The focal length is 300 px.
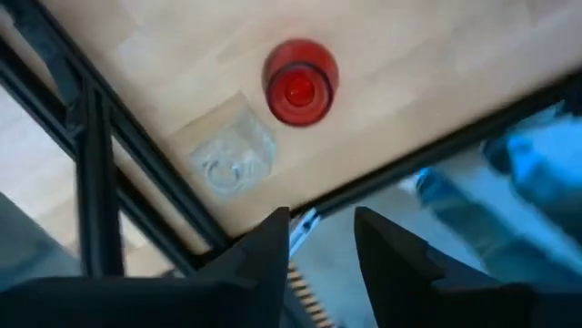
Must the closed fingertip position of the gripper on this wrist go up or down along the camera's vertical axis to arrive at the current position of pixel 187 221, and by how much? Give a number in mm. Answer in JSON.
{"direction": "down", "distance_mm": 43}

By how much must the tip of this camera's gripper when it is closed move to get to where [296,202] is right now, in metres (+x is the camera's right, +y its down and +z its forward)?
(-0.007, 0.023, 0.231)

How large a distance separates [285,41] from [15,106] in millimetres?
263

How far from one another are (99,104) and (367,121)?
25.4cm

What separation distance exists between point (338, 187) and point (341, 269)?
117 millimetres

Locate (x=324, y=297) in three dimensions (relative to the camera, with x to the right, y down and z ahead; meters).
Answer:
(0.041, 0.177, 0.397)

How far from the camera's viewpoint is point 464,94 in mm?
289

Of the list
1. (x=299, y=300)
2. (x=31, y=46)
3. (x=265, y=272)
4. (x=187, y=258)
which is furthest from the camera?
(x=299, y=300)

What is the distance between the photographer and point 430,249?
0.236ft

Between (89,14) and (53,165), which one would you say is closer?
(89,14)

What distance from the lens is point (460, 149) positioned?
31.1cm

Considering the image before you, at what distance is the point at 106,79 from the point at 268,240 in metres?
0.296

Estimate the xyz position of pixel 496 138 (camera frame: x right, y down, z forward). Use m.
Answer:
(0.208, -0.029, 0.300)

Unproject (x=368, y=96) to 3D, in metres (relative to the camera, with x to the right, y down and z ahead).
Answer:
(0.074, -0.069, 0.290)

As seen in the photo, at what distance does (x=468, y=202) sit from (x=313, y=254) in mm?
191

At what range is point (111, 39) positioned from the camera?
0.271 metres

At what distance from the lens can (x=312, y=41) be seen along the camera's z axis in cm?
26.9

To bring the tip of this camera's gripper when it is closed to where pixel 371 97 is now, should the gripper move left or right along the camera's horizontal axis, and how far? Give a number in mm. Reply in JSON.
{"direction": "right", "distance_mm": 67}

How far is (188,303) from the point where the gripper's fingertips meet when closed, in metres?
0.077

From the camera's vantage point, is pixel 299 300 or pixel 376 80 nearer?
pixel 376 80

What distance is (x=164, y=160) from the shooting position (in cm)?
31.1

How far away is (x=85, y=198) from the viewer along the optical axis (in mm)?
210

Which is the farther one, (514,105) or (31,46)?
(514,105)

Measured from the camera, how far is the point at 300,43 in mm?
262

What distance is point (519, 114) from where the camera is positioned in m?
0.287

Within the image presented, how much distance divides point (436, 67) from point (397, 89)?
0.039m

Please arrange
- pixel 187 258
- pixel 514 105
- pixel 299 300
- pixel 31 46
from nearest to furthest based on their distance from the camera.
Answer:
pixel 31 46 < pixel 514 105 < pixel 187 258 < pixel 299 300
